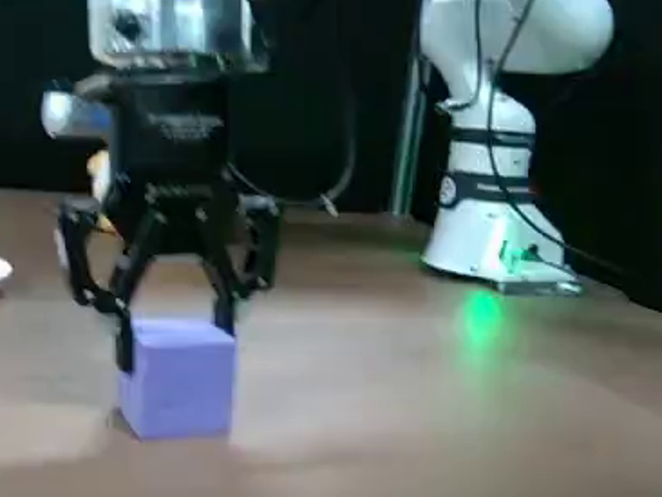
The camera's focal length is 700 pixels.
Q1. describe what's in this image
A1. A black gripper holds a purple block at a brown tabletop, with a white robot arm and a green light reflection on the table behind it against a dark backdrop.

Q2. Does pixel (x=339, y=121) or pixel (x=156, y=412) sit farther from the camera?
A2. Pixel (x=339, y=121)

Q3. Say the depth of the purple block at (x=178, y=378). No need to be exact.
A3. 16 in

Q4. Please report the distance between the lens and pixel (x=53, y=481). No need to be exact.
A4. 14 in

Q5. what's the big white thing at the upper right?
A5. a white robot arm on its base

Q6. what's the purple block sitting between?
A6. The purple block is between the two black fingers of the gripper.

